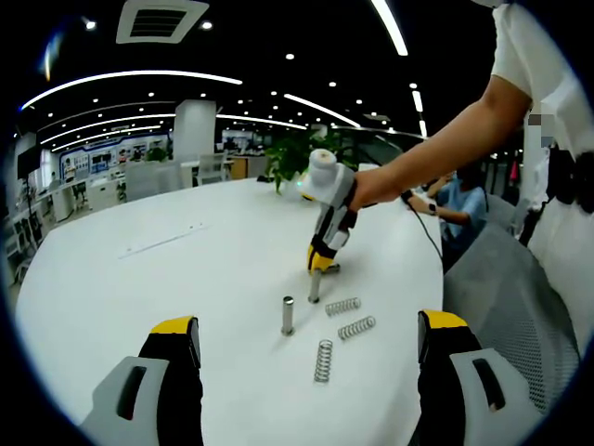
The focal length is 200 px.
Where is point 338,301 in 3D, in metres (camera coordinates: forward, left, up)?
(0.288, -0.053, -0.117)

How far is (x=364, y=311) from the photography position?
0.267 metres

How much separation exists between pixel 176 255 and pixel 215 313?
0.200m

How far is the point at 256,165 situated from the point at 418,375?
519.6 cm

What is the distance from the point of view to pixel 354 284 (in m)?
0.328

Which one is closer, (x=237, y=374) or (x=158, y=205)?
(x=237, y=374)

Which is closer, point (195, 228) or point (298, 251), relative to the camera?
point (298, 251)

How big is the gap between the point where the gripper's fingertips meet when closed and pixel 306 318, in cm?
15.3

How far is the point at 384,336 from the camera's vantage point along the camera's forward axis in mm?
219

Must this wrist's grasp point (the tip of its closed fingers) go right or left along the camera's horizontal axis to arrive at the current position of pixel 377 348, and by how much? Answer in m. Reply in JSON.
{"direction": "right", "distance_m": 0.089}

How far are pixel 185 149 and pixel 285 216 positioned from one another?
17.865ft

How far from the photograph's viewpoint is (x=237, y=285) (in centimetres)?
30.1

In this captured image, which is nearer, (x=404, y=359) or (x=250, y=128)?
(x=404, y=359)

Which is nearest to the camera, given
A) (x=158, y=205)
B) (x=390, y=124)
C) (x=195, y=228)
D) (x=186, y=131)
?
(x=195, y=228)

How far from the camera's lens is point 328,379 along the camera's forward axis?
0.537 feet

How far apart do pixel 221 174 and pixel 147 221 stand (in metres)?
2.777

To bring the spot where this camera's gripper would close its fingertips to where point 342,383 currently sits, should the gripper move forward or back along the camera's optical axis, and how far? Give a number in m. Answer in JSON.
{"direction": "forward", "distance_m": 0.043}

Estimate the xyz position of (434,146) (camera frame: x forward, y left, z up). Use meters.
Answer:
(0.227, -0.194, 0.119)

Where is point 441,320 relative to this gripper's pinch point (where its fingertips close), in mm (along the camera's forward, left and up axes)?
(-41, -67, 11)

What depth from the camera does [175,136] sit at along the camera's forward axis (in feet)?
14.133

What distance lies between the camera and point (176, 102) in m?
4.049

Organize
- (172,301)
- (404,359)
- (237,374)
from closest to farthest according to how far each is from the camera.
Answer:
(237,374) < (404,359) < (172,301)

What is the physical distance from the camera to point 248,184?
1.111 m

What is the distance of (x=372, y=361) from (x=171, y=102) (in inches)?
265.97

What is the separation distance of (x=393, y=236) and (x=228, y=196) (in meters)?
0.696

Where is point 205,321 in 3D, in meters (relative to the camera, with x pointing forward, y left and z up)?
(0.220, 0.135, -0.130)

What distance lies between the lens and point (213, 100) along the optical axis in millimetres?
4633
